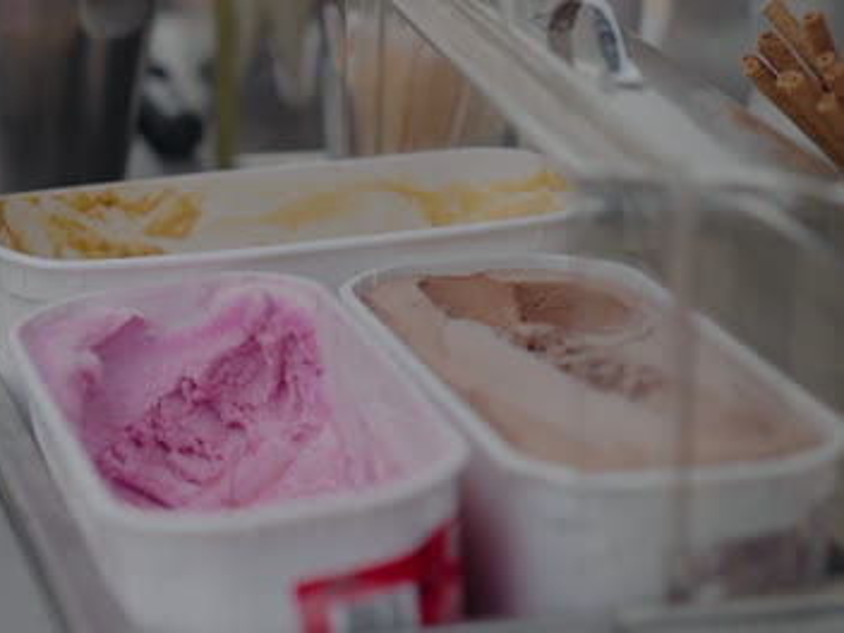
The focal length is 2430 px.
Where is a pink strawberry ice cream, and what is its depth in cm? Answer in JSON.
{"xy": [205, 399], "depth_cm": 124.4}
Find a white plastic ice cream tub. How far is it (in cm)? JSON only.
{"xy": [264, 245], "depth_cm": 140.8}
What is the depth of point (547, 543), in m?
1.048
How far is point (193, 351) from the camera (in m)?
1.246
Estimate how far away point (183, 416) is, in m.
1.239
